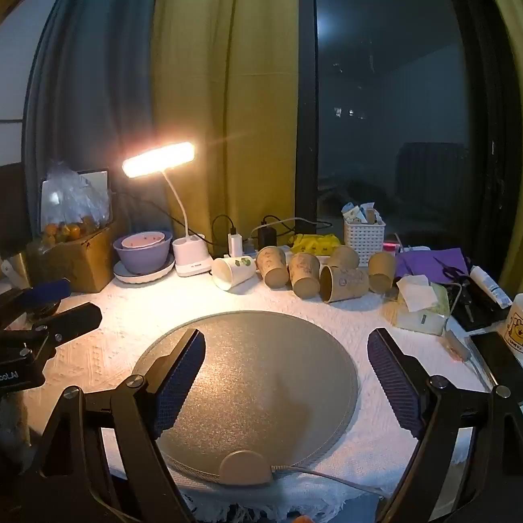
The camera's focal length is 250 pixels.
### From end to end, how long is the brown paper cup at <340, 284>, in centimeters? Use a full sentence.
In real life, the brown paper cup at <340, 284> is about 9.5 centimeters long.

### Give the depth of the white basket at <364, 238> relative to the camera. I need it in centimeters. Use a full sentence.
From where the picture was taken, the white basket at <364, 238> is about 59.1 centimeters away.

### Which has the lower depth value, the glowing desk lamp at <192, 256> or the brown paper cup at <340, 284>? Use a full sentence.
Between the glowing desk lamp at <192, 256> and the brown paper cup at <340, 284>, the one more in the foreground is the brown paper cup.

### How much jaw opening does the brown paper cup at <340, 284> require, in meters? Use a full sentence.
The real-world width of the brown paper cup at <340, 284> is close to 0.057 meters.

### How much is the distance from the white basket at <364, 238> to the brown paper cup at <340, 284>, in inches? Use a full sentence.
Taking depth into account, the white basket at <364, 238> and the brown paper cup at <340, 284> are 7.9 inches apart.

